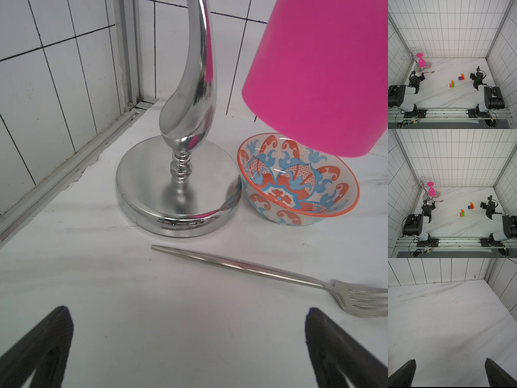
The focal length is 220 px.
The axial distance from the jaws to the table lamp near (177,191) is 6 inches.
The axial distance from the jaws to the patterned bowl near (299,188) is 7 inches.
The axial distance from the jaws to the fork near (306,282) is 3 inches.
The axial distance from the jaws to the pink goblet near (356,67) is 2 inches.
